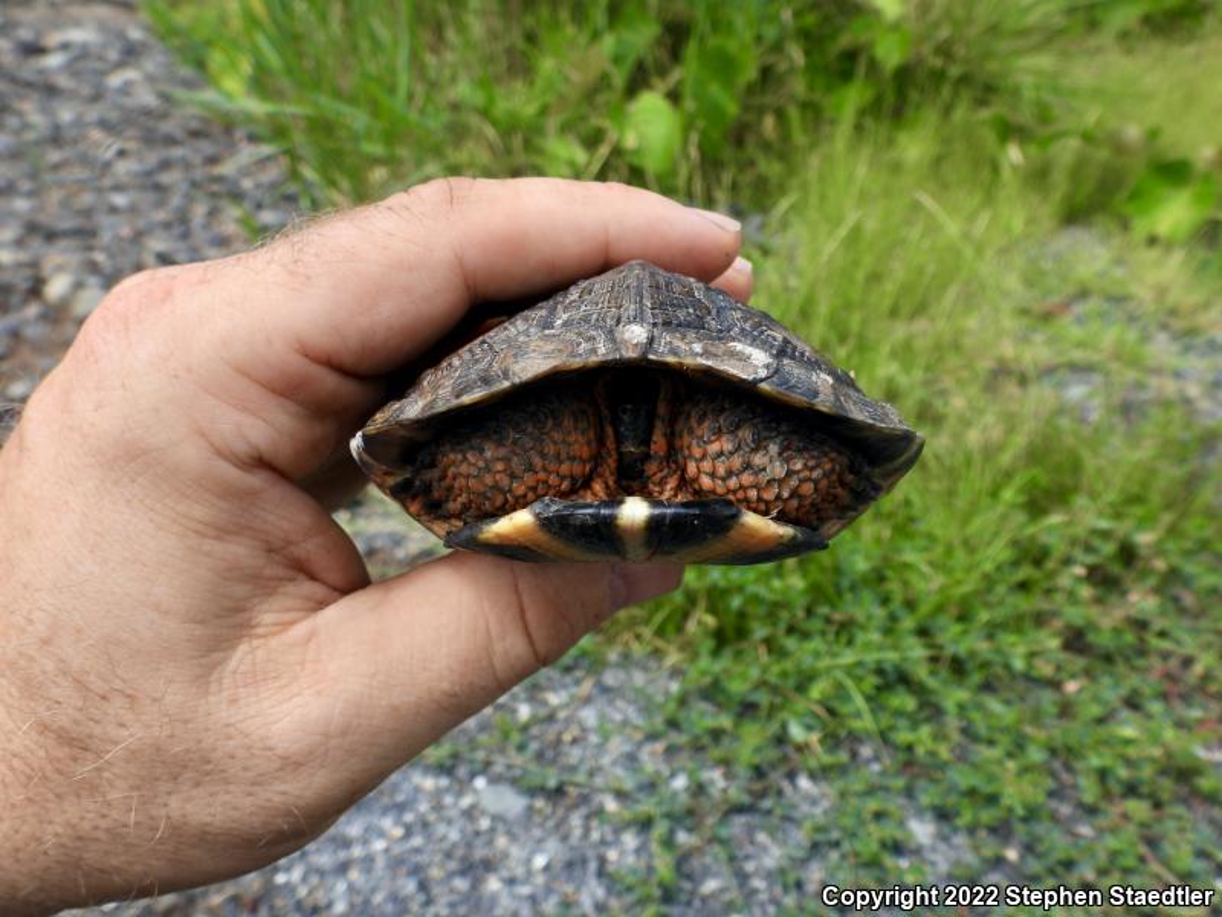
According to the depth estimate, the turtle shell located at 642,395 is 242 mm from the camera.
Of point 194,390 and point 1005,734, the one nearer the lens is point 194,390.
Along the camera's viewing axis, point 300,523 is 248 mm out.
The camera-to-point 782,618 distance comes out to 351 mm.
